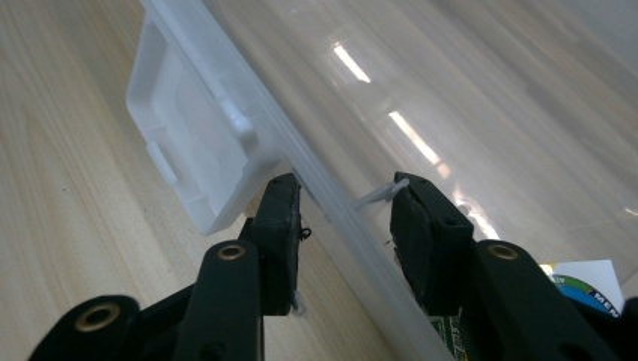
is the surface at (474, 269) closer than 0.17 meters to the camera Yes.
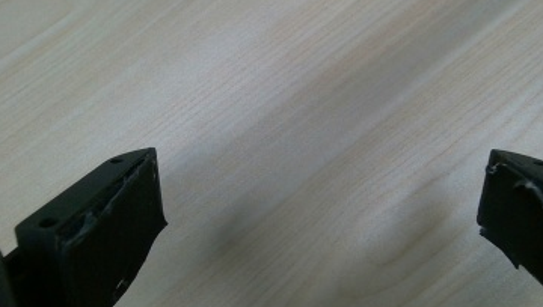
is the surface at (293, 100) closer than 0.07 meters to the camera No.
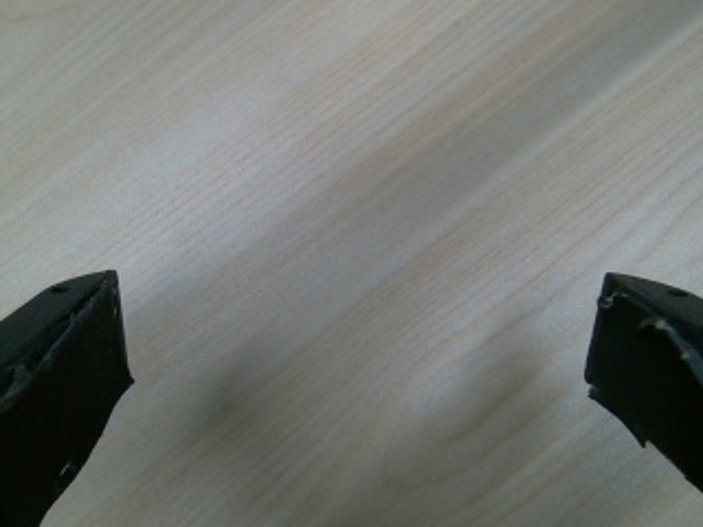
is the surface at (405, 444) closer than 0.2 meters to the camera Yes.
